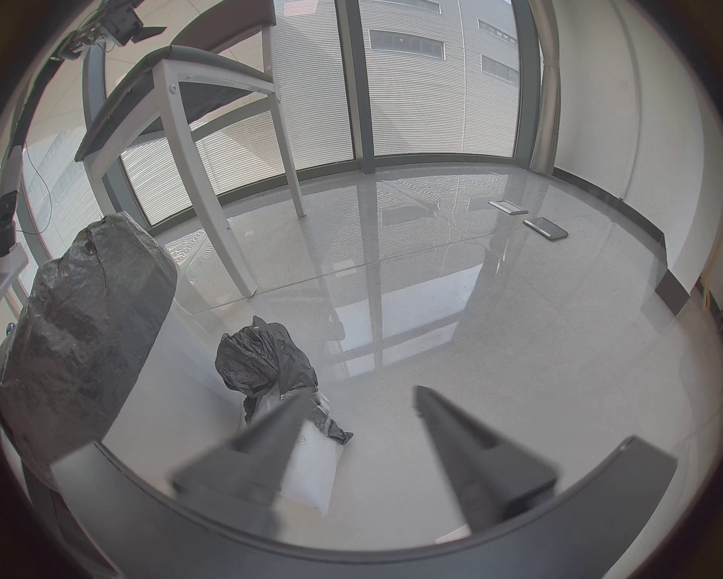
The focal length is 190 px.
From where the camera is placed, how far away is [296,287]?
0.364 metres

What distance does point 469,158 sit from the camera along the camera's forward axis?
113.6cm

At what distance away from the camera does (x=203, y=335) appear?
0.294 metres

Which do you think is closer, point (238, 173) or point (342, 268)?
point (342, 268)

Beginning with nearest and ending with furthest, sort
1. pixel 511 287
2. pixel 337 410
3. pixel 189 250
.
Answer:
pixel 337 410, pixel 511 287, pixel 189 250

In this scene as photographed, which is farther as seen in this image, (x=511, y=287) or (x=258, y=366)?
(x=511, y=287)

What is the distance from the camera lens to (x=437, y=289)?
32.4 cm

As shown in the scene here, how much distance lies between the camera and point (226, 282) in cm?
40.0

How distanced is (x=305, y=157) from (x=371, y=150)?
0.380m

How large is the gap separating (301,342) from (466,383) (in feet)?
0.752

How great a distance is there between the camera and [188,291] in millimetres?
397

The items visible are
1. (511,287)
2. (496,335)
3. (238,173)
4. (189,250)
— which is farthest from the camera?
(238,173)

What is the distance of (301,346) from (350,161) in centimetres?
110.4

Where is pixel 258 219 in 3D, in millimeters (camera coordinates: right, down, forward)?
(-386, -261, 656)

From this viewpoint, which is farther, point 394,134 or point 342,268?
point 394,134

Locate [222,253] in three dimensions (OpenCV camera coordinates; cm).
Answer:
(-23.7, -6.2, 28.6)

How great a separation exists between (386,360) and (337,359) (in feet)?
0.215

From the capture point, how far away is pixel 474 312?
278mm

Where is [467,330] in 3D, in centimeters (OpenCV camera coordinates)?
(15.4, 5.9, 25.8)

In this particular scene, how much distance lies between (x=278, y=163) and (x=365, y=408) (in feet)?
4.022

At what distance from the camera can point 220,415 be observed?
15.6 cm

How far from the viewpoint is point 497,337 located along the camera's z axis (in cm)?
24.2

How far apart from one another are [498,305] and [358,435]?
0.283 m
